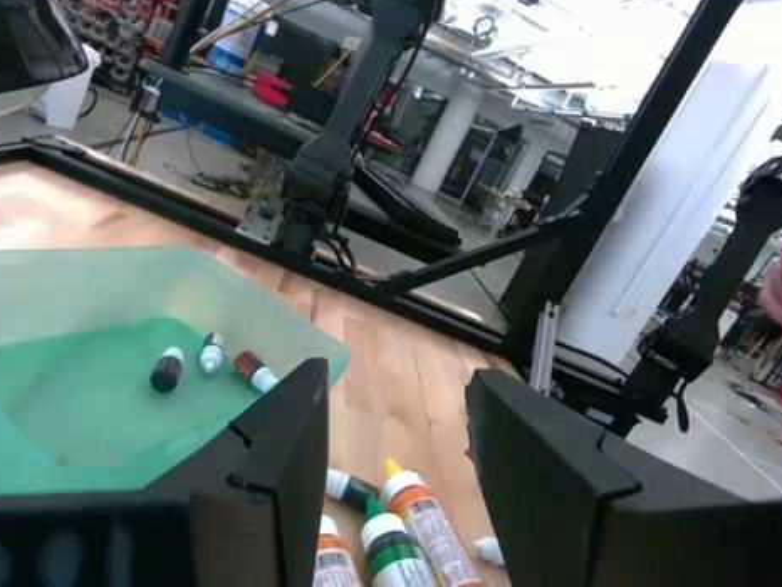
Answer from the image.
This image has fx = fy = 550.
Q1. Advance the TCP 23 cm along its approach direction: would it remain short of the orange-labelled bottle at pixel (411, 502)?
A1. no

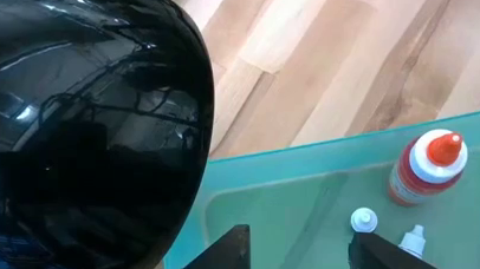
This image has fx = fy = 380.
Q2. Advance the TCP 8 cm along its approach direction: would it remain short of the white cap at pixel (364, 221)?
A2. yes

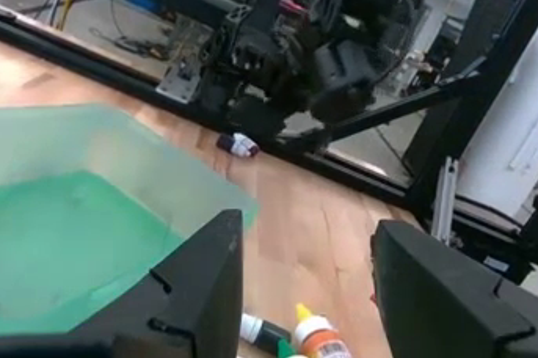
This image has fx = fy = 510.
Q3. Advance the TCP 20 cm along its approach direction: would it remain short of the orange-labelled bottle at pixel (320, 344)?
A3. no

